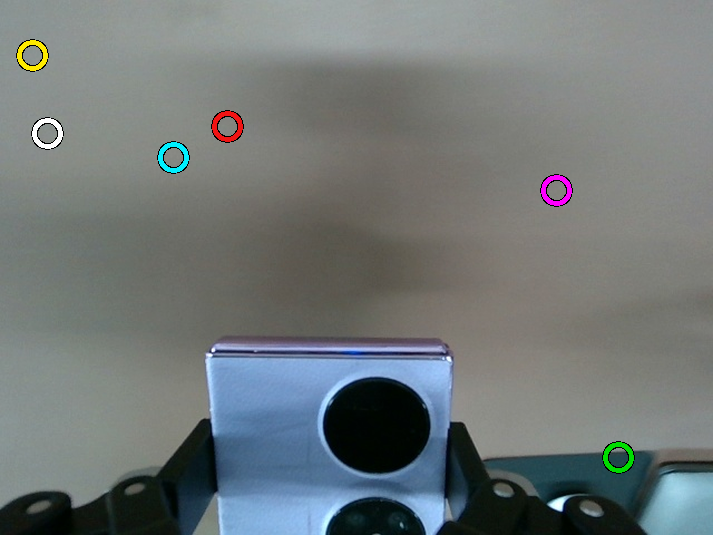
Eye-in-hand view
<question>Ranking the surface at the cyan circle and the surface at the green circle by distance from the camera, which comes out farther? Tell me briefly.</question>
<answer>The surface at the green circle, it's more distant.</answer>
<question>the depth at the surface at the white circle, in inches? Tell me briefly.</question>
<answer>Depth: 9.9 inches.</answer>
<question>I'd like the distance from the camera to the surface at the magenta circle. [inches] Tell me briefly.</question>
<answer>I'd estimate 10.5 inches.</answer>
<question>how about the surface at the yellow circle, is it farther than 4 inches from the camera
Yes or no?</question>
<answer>Yes.</answer>
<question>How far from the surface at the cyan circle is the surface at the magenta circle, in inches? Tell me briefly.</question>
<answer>I'd say 9.3 inches.</answer>
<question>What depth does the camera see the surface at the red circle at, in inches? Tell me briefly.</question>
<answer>Roughly 9.8 inches from the viewpoint.</answer>
